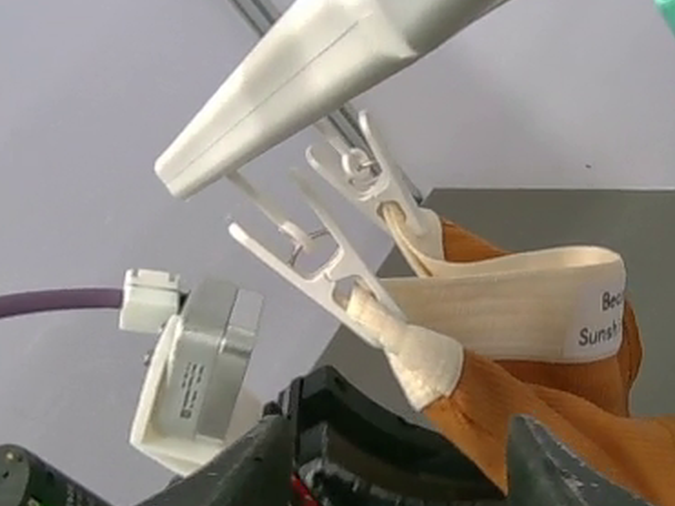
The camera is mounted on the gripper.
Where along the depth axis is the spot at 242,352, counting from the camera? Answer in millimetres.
about 219 mm
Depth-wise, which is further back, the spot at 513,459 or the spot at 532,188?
the spot at 532,188
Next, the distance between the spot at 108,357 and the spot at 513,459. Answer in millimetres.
about 831 mm
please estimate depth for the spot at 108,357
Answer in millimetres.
about 896 mm
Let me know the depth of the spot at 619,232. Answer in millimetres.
about 773 mm
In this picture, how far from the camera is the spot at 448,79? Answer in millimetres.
about 870 mm
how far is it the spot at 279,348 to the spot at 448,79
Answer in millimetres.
about 441 mm
